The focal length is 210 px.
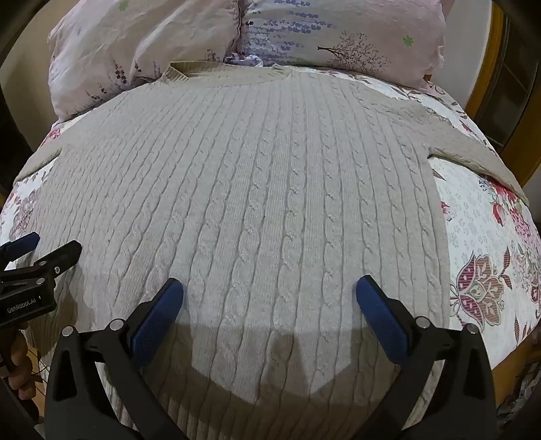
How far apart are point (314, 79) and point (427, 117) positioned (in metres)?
0.191

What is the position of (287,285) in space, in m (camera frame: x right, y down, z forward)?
(0.009, 0.035, 0.109)

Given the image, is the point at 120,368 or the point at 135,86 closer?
the point at 120,368

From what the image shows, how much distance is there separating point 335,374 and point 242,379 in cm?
4.7

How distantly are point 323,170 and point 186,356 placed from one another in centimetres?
15.6

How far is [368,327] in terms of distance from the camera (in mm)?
94

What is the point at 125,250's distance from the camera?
4.68 inches

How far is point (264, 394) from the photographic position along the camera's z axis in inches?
3.03

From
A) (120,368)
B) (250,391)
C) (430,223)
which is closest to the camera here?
(120,368)

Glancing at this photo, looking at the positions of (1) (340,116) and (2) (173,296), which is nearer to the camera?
(2) (173,296)

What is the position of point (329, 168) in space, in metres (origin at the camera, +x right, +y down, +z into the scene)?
(0.046, -0.041, 0.156)

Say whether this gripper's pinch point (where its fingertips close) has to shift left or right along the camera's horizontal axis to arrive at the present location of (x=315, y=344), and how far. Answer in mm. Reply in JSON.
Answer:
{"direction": "right", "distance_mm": 22}

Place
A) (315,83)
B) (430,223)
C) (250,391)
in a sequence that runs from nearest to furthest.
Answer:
(250,391)
(430,223)
(315,83)

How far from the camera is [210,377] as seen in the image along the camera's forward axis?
8.2 centimetres

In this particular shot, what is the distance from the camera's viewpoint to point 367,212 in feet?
0.447

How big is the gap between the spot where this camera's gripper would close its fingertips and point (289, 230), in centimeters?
3.2

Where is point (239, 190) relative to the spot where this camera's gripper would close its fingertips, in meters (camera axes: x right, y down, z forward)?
(-0.023, -0.058, 0.017)

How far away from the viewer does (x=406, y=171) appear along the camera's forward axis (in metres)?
0.156

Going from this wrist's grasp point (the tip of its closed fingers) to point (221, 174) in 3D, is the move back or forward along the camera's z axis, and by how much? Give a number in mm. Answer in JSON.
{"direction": "forward", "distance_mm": 27}

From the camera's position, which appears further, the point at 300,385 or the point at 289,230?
the point at 289,230

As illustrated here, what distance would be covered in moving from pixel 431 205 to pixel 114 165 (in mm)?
308

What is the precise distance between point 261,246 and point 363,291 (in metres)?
0.064

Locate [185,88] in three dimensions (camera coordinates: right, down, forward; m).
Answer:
(-0.134, -0.208, 0.263)

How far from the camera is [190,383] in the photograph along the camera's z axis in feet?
0.258

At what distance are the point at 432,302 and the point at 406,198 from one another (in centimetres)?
8.2

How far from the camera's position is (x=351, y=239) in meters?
0.124

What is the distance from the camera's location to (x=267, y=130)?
0.607ft
